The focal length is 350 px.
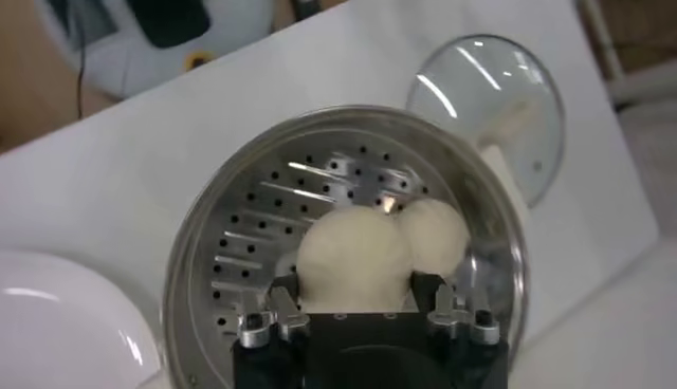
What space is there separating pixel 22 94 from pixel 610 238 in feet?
4.962

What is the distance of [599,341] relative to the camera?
1.686 feet

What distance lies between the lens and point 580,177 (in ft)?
1.909

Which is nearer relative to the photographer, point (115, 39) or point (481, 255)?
point (481, 255)

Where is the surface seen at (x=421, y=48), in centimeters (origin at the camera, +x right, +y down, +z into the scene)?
(11.8, -22.5, 51.0)

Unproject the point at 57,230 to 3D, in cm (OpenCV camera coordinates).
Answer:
(-32.9, 3.5, 40.0)

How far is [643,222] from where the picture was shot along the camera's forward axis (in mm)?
621

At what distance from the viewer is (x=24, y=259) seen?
1.219ft

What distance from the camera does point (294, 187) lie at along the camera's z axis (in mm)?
322

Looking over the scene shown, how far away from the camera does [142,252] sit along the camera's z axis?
42.3 centimetres

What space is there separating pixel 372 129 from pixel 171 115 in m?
0.263

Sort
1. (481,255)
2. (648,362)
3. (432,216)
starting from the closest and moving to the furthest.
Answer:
(432,216), (481,255), (648,362)

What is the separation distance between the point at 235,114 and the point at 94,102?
2.531 feet

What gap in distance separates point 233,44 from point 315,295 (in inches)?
35.13

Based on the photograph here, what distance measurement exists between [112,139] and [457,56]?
0.485m

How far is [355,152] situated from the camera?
335 millimetres

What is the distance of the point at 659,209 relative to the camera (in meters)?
0.712

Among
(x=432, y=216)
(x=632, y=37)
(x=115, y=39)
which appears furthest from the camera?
(x=632, y=37)

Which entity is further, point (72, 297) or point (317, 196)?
point (72, 297)

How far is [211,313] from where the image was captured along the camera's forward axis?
0.305m

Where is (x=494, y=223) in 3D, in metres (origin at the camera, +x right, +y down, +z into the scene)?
(0.139, 0.020, 0.316)

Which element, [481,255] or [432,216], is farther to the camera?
[481,255]

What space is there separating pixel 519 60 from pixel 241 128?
17.29 inches
